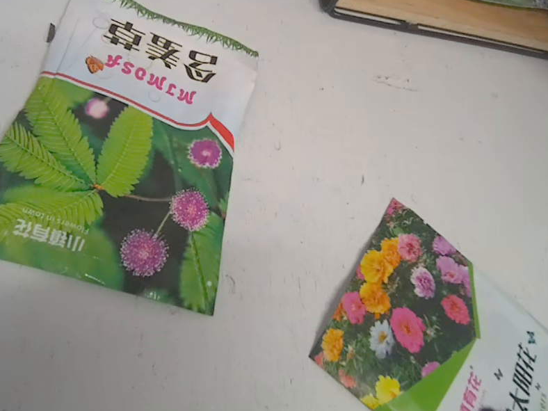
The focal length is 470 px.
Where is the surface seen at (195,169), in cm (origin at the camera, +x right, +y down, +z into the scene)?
(-3.9, -1.7, 22.7)

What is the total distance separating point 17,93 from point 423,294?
22.2 centimetres

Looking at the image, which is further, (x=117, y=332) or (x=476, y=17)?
(x=476, y=17)

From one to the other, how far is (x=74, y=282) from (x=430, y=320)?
0.174 metres

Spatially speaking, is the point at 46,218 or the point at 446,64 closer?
the point at 46,218

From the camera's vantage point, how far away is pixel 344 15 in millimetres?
325

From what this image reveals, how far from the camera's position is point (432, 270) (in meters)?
0.270

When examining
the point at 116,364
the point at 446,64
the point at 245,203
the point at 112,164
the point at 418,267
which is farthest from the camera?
the point at 446,64

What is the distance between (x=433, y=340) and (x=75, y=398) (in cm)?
17.1

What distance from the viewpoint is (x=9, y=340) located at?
0.168 metres

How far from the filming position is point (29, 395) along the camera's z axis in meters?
0.166

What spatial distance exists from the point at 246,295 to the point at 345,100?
5.39 inches

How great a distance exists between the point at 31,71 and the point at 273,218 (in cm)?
13.7

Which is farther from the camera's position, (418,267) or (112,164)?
(418,267)

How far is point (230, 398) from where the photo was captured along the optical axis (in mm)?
200

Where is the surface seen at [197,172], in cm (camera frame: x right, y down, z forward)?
(-3.8, -1.6, 22.7)

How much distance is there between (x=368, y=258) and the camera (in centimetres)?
25.4

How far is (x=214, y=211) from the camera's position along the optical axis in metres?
0.224

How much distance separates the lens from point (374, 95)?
308 millimetres

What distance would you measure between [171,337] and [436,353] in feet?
0.435

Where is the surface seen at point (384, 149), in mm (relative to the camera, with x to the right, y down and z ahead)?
(65, -33, 292)

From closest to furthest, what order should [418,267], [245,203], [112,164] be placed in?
[112,164] → [245,203] → [418,267]

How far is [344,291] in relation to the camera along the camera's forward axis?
0.799 feet
